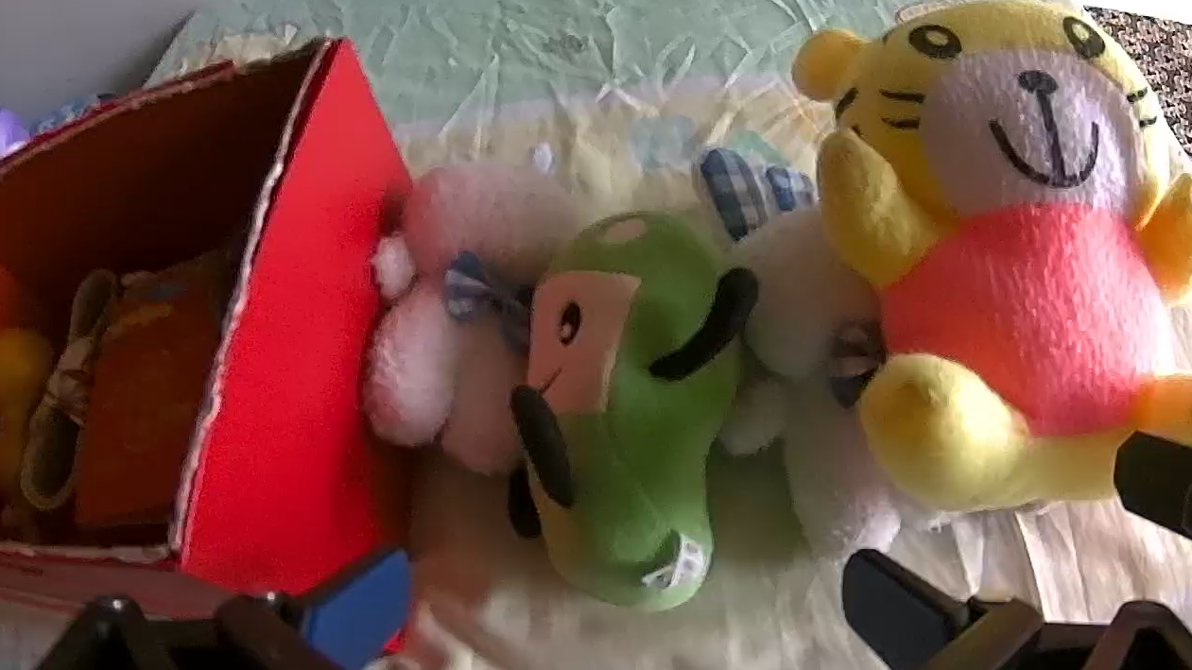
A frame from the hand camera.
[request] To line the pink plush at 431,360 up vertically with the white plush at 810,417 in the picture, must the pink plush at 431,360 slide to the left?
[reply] No
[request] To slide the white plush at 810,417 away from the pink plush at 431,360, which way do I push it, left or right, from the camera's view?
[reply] Right
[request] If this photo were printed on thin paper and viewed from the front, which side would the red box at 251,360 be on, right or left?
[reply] Left
